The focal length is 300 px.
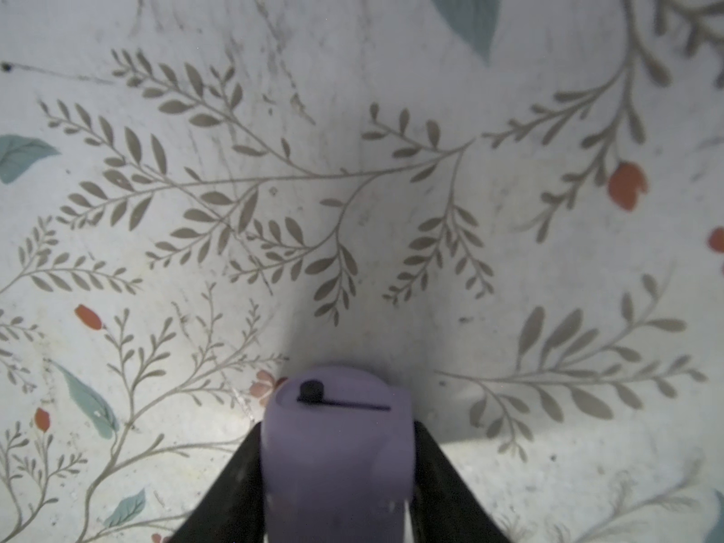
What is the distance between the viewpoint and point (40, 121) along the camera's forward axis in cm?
7.7

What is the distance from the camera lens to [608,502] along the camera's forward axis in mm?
101

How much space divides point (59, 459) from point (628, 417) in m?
0.20

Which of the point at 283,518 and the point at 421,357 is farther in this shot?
the point at 421,357

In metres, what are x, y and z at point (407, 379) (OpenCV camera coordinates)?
(0.013, 0.030, 0.093)

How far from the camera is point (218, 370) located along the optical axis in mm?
97

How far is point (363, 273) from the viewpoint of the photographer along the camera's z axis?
0.278ft

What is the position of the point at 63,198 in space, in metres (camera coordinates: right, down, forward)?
(-0.088, -0.020, 0.083)

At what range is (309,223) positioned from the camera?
82mm

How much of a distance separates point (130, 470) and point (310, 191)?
0.12 m

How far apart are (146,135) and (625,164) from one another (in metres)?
0.12

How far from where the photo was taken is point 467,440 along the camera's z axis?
98 mm

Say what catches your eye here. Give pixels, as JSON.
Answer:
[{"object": "lavender flashlight", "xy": [337, 465]}]

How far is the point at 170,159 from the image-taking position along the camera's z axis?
0.08 m

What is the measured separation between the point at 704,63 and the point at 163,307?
145 mm

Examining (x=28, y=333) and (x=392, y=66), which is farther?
(x=28, y=333)

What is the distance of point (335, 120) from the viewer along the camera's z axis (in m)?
0.07
